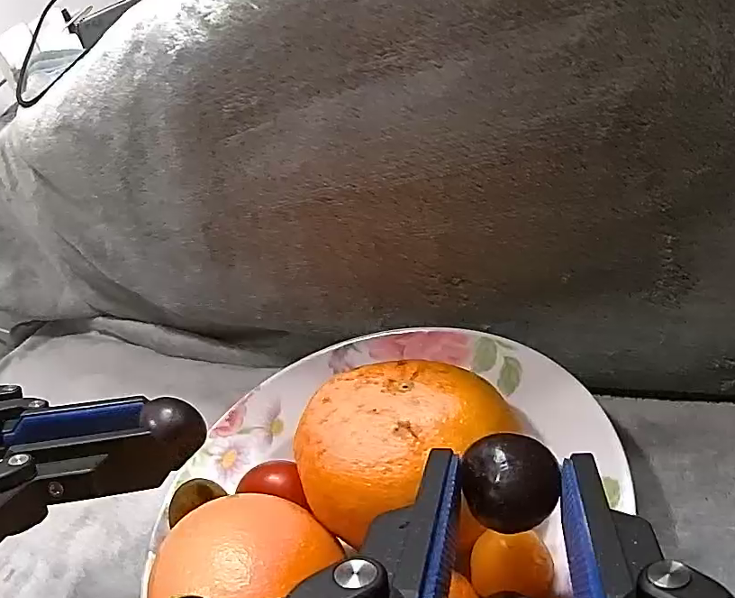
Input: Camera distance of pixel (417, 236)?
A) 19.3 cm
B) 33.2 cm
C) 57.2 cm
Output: A)
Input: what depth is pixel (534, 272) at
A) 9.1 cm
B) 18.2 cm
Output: B)
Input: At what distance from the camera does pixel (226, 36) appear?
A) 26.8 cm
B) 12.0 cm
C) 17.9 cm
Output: C)
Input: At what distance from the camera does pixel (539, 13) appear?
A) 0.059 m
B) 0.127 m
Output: B)
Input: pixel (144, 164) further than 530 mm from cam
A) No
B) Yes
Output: A)
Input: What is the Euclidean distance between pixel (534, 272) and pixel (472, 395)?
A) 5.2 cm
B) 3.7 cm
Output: A)
